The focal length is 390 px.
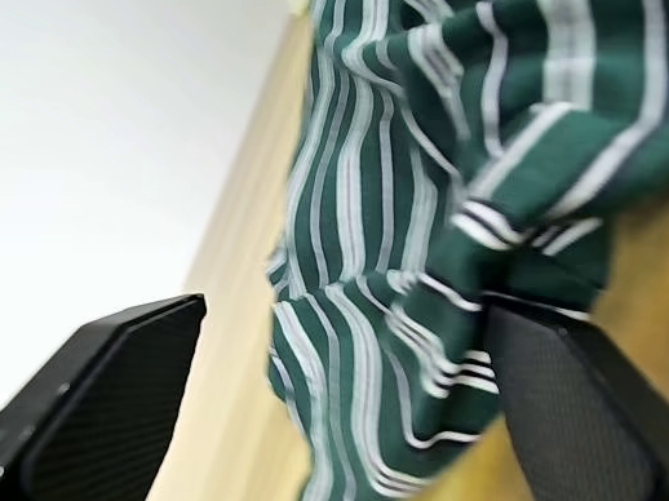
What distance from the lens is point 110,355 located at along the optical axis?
0.207ft

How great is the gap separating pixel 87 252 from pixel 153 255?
9.0 centimetres

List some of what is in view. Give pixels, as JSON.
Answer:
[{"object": "T-shirt", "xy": [432, 248]}]

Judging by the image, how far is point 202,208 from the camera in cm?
67.7

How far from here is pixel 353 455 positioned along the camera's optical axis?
0.147 meters

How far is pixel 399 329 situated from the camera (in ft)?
0.400

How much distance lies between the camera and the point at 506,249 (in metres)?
0.092

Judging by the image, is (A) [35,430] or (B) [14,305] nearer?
(A) [35,430]

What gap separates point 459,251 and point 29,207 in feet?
2.133

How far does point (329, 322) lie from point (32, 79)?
24.96 inches

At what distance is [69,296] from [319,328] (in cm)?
53.8

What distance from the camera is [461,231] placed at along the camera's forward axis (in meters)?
0.094

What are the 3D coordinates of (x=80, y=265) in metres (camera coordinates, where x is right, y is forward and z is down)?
(-0.379, 0.584, 0.022)

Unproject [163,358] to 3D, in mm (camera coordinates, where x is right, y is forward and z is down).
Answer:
(-35, 79, 22)

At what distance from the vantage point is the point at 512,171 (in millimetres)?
94

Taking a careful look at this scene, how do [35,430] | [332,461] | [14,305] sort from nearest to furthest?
[35,430], [332,461], [14,305]

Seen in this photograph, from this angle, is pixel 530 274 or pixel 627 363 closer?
pixel 627 363

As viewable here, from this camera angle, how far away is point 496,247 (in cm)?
9.1
